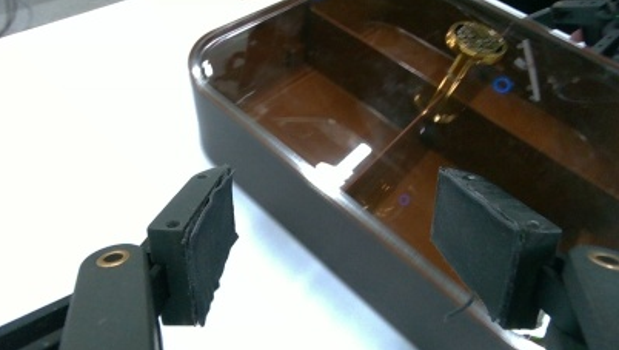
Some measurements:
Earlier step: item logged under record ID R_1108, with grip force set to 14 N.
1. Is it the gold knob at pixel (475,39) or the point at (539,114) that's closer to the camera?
gold knob at pixel (475,39)
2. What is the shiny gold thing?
A knob or handle
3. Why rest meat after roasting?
Resting lets the juices settle, so the meat stays moist when cut.
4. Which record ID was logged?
R_1108
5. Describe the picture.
A robot gripper with two dark fingers is over a dark box with a clear lid, a gold knob and brown compartments, on a white surface.
